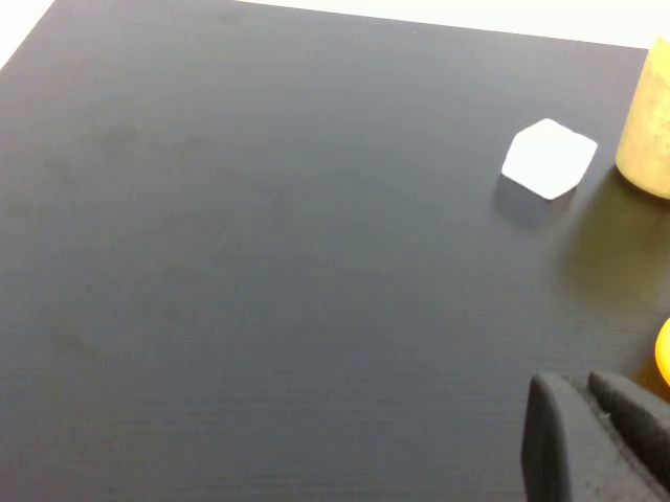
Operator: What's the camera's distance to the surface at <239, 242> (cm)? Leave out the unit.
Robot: 30
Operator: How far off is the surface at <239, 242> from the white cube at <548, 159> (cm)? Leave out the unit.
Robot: 18
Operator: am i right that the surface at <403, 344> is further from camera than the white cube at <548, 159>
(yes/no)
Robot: No.
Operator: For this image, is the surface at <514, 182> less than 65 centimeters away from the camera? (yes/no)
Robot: Yes.
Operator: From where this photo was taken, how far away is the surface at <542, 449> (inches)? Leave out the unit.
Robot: 4
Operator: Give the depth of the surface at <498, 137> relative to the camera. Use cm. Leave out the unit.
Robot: 42
